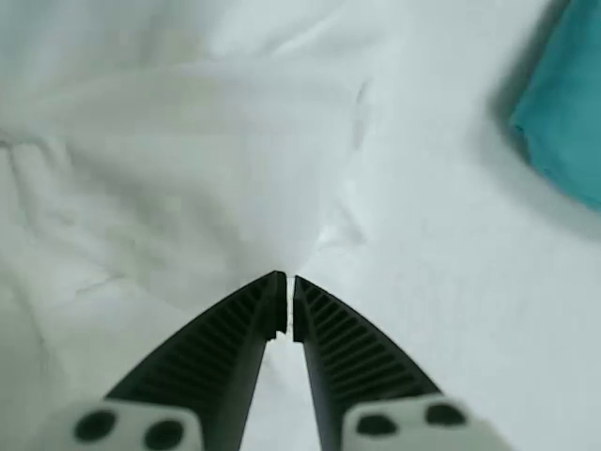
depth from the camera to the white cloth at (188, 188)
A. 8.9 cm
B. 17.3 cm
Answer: B
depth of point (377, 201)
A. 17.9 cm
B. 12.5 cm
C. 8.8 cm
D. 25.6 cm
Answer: A
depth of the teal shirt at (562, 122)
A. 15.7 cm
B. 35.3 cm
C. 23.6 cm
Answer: A
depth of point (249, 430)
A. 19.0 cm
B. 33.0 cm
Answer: A
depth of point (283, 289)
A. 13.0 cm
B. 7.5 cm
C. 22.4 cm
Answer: A
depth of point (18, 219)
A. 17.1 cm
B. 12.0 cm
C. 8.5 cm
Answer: A
